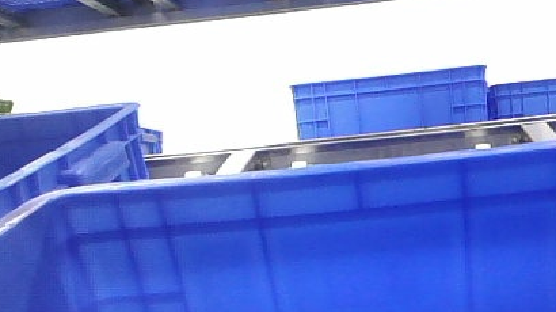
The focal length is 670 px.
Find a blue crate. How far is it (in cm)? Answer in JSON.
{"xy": [418, 99], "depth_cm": 150.1}
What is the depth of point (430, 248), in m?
0.460
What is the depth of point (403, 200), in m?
0.446
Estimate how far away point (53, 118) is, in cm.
76.6
